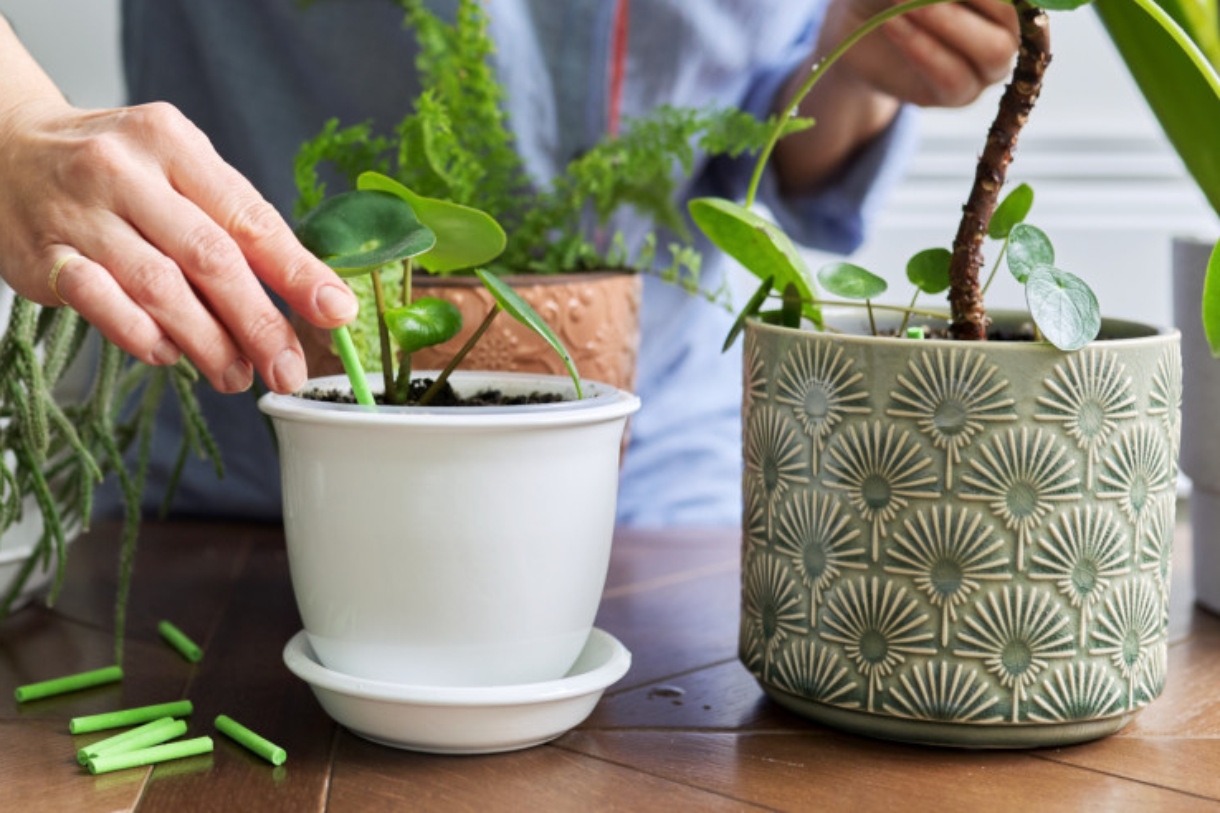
Can I get the width of the green ceramic pot at (959,532)? A rough figure will do.
Answer: About 15 cm across.
Guess how far the fern plant at (493,162) is from the lens. A rough figure will do.
Answer: Its depth is about 85 cm.
how far is it the fern plant at (493,162) to the green ceramic pot at (959,532)
A rough figure will do.
Answer: Around 30 cm.
distance from camera to the green ceramic pot at (959,532)? A rough figure will do.
Answer: 64 cm, roughly.
